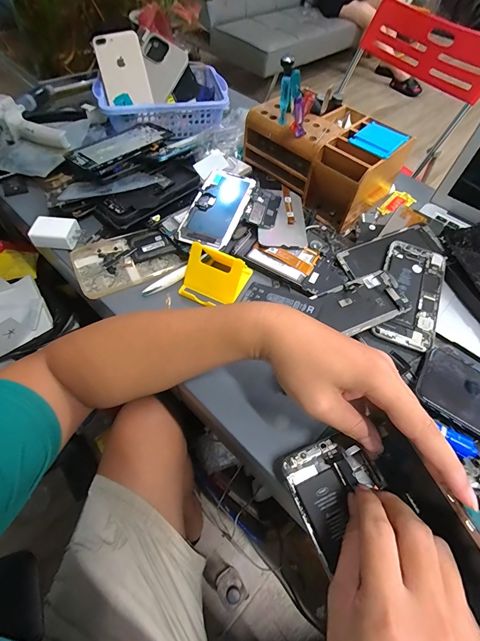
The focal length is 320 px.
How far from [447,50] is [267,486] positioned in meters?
1.275

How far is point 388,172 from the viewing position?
0.459 meters

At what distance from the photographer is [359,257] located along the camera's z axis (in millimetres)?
434

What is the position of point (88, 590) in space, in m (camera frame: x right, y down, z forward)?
(-0.187, 0.335, 0.404)

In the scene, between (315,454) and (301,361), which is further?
(315,454)

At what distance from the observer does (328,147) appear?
0.439 metres

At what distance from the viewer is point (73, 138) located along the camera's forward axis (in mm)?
527

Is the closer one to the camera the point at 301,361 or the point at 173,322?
the point at 301,361

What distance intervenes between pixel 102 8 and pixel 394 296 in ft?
2.801

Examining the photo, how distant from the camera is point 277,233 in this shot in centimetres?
45.5

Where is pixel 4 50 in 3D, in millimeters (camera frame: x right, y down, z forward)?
(-510, -586, 693)

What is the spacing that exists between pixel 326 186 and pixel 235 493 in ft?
2.207

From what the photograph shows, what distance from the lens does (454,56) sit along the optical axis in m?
0.892

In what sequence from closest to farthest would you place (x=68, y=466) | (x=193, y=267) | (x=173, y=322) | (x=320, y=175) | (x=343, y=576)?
(x=343, y=576) < (x=173, y=322) < (x=193, y=267) < (x=320, y=175) < (x=68, y=466)

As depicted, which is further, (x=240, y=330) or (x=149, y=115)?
(x=149, y=115)

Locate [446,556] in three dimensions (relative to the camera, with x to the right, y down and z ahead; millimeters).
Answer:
(137, 156, 213)

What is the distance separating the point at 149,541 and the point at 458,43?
1.375 metres

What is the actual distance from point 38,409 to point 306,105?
461 millimetres

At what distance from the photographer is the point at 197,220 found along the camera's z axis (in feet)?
1.455

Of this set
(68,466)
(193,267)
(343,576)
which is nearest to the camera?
(343,576)

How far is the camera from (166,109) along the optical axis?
55.5 cm

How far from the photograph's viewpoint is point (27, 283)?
765 millimetres

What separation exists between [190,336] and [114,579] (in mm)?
361
